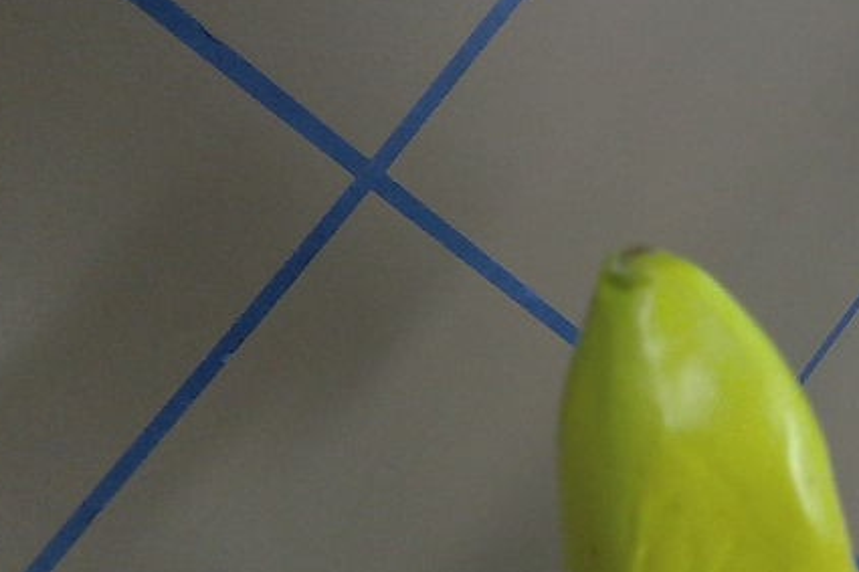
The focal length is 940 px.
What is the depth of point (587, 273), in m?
0.527
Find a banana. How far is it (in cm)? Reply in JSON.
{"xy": [702, 514], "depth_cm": 13.0}
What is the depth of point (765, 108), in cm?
56.6
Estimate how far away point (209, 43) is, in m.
0.371
